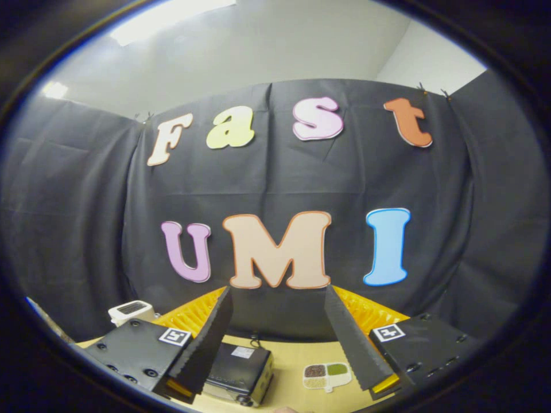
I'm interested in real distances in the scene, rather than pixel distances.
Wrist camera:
The point at x=260, y=231 and the point at x=345, y=185 sit about 33.1 cm from each other.
A string stretched from the point at x=170, y=241 to the point at x=169, y=107 would measure 92.6 cm.
The point at x=169, y=107 is more remote from the camera than the point at x=260, y=231 by 26.5 cm.
The straight-line distance between the point at x=171, y=193 and the point at x=368, y=85 is 107.1 cm.
The estimated depth of the point at x=170, y=241 from the camera is 74.4 cm.
The point at x=368, y=85 lies at roughly 61.1 cm from the camera.
